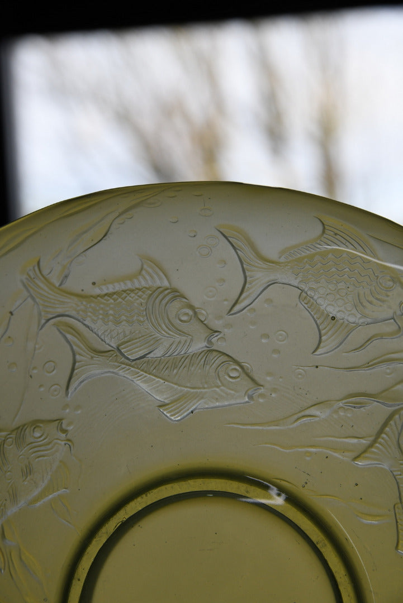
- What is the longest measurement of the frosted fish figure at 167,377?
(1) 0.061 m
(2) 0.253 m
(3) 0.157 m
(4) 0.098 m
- 1
